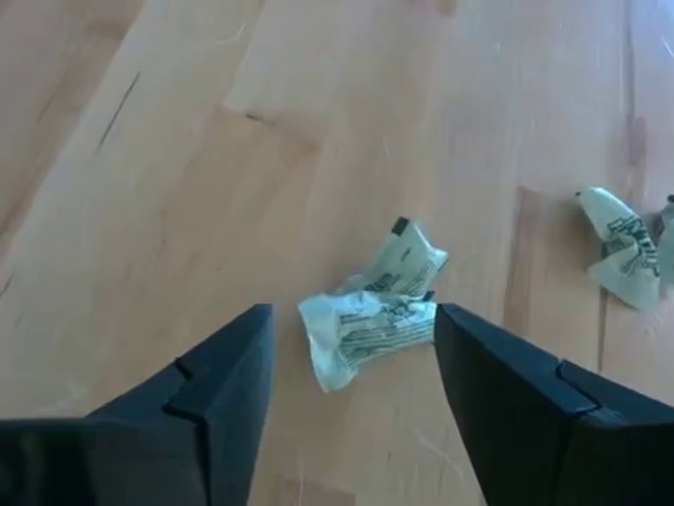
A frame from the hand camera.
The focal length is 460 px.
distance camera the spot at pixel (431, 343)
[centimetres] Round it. 17 cm, roughly.
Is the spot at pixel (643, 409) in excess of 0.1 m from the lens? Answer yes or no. no
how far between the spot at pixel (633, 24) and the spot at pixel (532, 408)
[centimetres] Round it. Estimated: 28 cm.
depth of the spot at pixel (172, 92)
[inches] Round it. 7 in from the camera.
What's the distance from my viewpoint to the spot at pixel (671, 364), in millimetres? It's about 194 mm away.
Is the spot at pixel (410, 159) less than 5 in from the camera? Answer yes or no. no
